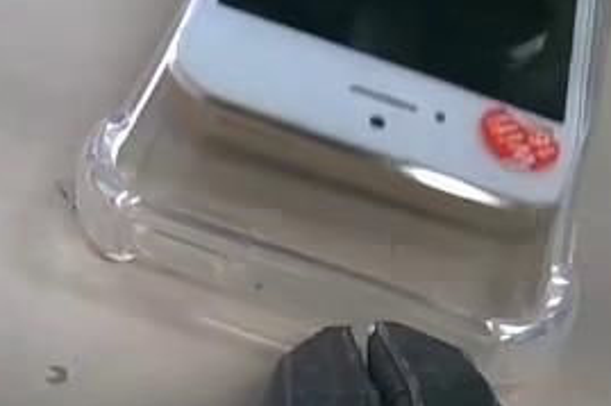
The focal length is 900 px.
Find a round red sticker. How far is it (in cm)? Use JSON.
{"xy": [521, 146], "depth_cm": 11.0}
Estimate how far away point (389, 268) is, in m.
0.11
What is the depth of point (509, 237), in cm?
11.0
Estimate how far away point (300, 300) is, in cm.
10.7
